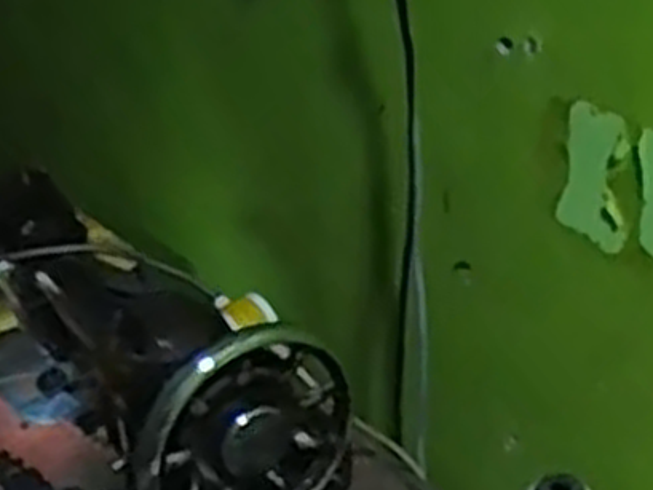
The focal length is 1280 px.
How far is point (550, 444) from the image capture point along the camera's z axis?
88.2 centimetres

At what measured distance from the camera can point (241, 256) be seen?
3.859 ft

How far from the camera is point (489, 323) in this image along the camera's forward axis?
904 millimetres

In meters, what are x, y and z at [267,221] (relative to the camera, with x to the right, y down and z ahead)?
(-0.052, -0.021, 1.137)

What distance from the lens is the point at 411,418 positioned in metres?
0.957

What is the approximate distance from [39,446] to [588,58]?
20.71 inches

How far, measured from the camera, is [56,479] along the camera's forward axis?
94.4cm

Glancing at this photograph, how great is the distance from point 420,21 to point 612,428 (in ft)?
0.947

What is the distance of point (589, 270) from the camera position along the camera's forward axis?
798 millimetres

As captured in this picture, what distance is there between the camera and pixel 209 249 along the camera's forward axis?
1.184 meters

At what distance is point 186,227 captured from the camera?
1185mm

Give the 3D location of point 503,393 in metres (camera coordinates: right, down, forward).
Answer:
(0.128, 0.107, 0.912)

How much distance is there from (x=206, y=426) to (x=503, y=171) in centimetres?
25.9

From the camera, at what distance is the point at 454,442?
96.1 cm

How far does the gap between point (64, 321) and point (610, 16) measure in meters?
0.471

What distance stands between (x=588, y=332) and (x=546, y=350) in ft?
0.156

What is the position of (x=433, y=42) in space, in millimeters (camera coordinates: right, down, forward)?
(68, -128, 815)

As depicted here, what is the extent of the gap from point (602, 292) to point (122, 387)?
11.77 inches
